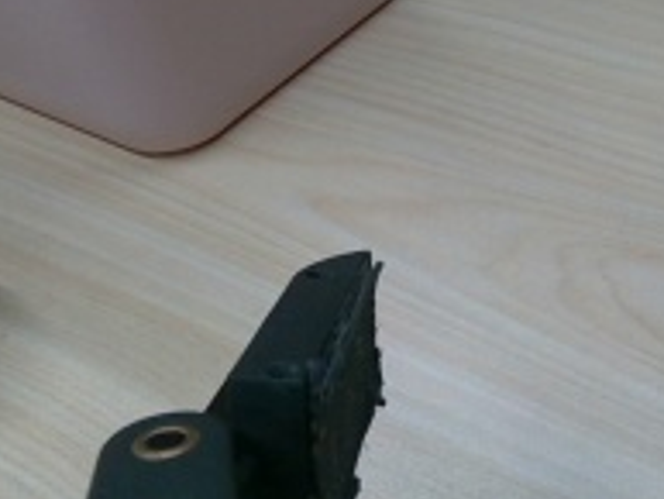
the depth at the surface at (108,425) (centimeters)? Round it. 18
Which one is more distant from the lens: the surface at (593,435) or the surface at (651,256)? surface at (651,256)
Camera distance of the surface at (159,321) (centimeters)? Round it. 20
Tell me whether the surface at (548,173) is closer to the camera than the surface at (404,87). Yes
If I'm looking through this camera, how far away is the surface at (462,211) (centimeters)? Round it. 22
